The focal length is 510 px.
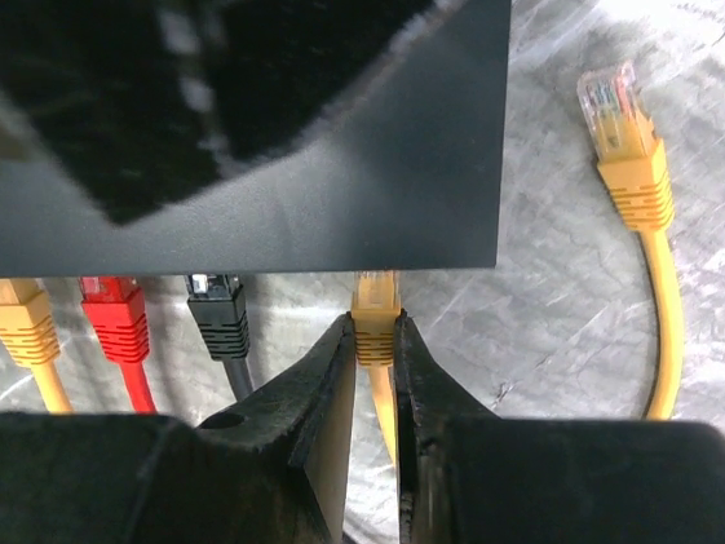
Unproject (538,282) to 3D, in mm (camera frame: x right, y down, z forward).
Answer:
(51, 3, 146)

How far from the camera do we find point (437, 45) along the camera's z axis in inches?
4.08

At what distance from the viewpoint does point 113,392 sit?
180 millimetres

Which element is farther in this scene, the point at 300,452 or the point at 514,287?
the point at 514,287

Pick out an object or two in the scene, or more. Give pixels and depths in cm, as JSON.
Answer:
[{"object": "switch", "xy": [357, 150], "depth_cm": 11.2}, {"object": "black plug", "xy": [217, 312], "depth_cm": 14.0}, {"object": "loose yellow plug", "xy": [622, 137], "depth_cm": 11.4}, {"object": "red plug", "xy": [114, 318], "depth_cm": 14.4}]

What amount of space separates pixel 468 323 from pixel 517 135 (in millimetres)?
58

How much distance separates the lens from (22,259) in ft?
0.398

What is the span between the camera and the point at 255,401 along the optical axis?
0.085 meters

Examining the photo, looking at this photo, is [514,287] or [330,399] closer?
[330,399]

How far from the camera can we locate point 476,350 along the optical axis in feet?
0.522

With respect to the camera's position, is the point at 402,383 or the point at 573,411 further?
the point at 573,411

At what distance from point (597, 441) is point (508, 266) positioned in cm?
11.6

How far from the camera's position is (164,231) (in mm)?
120

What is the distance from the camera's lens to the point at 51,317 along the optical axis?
0.154 m

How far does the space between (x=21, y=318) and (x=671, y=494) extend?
6.31 inches

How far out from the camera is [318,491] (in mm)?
77

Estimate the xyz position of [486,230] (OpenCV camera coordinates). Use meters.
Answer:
(0.029, -0.010, 0.118)
